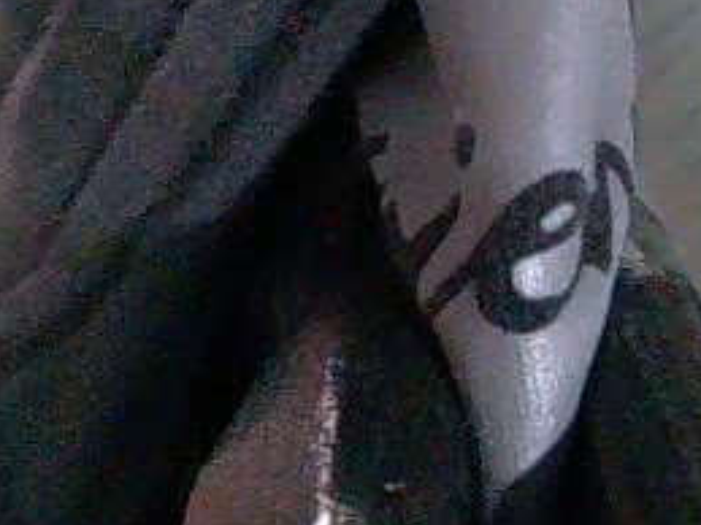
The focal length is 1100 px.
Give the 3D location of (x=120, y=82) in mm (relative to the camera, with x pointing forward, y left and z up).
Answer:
(73, 15, 12)

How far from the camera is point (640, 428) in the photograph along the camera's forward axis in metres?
0.063

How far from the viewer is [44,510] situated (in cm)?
10.4

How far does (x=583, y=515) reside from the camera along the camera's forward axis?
0.065 m

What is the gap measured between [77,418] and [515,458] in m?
0.045

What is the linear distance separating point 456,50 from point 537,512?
2.8 centimetres

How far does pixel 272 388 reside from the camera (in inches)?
2.72

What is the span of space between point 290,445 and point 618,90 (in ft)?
0.096

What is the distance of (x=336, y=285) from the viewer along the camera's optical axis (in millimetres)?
75

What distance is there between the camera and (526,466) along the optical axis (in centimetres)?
6.5

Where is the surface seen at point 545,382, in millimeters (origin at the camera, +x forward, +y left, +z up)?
(65, -12, -7)

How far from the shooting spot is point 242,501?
0.207 ft

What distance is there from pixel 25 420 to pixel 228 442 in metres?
0.034

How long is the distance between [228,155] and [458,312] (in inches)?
0.80

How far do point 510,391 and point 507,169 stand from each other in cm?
1.3

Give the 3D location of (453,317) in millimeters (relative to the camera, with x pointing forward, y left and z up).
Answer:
(67, -6, -3)

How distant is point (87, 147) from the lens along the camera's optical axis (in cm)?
7.7

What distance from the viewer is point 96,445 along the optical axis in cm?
9.8
